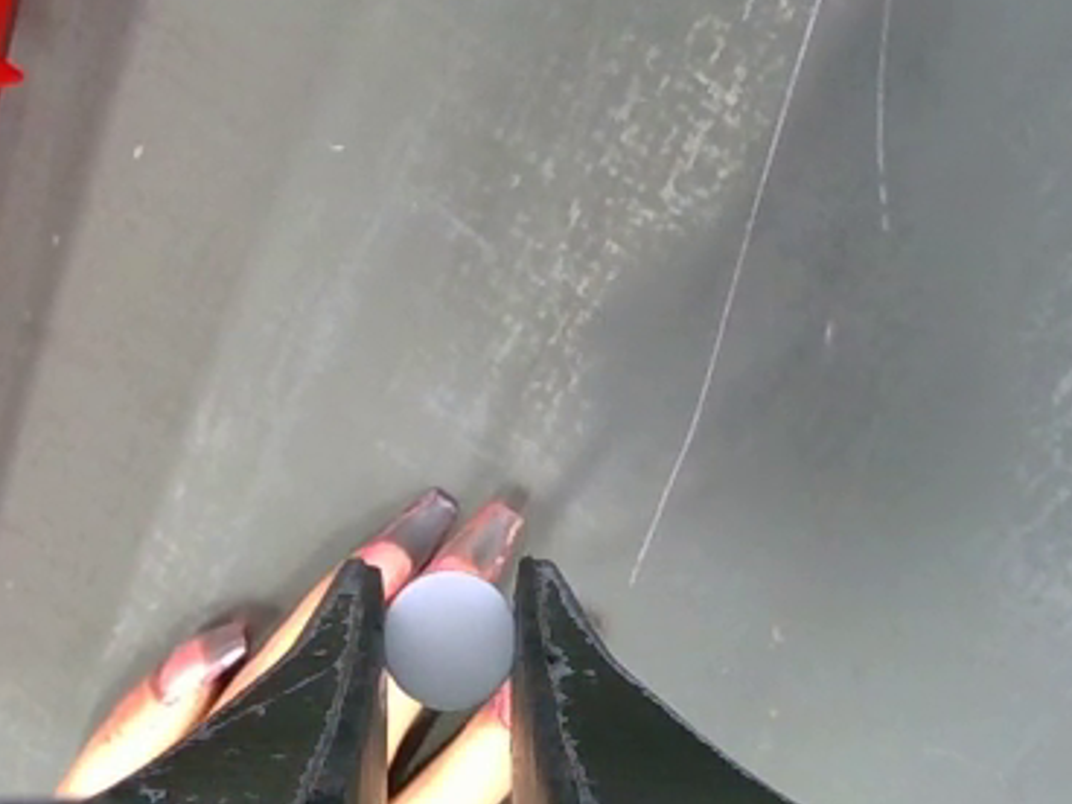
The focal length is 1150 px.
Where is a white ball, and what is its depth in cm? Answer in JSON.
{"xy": [447, 621], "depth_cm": 13.0}
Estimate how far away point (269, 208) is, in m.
0.19
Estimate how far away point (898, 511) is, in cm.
17.2
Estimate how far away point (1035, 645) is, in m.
0.17
